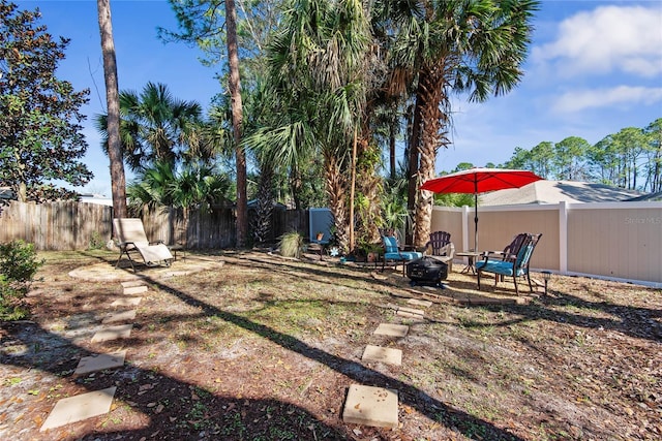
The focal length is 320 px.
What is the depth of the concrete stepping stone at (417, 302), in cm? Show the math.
Opposite edges: (407, 300), (431, 305)
Real size ≈ 34.5 cm
Apparent size = √((431 − 407)² + (305 − 300)²) = 25 px
Depth = focal length × real size ÷ apparent size = 320 × 34.5 ÷ 25 = 441.6 cm
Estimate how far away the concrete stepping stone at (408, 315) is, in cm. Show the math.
Opposite edges: (396, 313), (423, 318)
Real size ≈ 33.3 cm
Apparent size = √((423 − 396)² + (318 − 313)²) = 27 px
Depth = focal length × real size ÷ apparent size = 320 × 33.3 ÷ 27 = 394.7 cm
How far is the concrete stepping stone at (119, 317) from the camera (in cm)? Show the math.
Opposite edges: (102, 319), (136, 314)
Real size ≈ 37.7 cm
Apparent size = √((136 − 102)² + (319 − 314)²) = 34 px
Depth = focal length × real size ÷ apparent size = 320 × 37.7 ÷ 34 = 354.8 cm
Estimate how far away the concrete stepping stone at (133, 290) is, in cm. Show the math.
Opposite edges: (122, 292), (147, 289)
Real size ≈ 36.6 cm
Apparent size = √((147 − 122)² + (292 − 289)²) = 25 px
Depth = focal length × real size ÷ apparent size = 320 × 36.6 ÷ 25 = 468.5 cm
